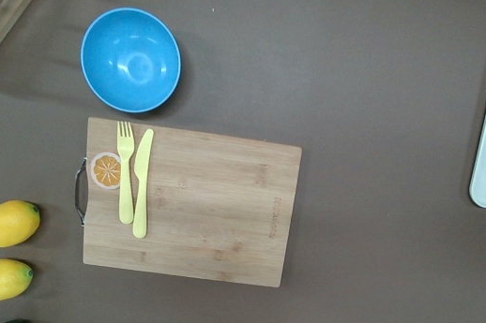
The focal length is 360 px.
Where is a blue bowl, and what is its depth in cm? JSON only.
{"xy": [130, 52], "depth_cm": 53.3}
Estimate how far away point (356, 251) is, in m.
0.628
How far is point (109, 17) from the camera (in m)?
0.487
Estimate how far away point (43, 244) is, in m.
0.603
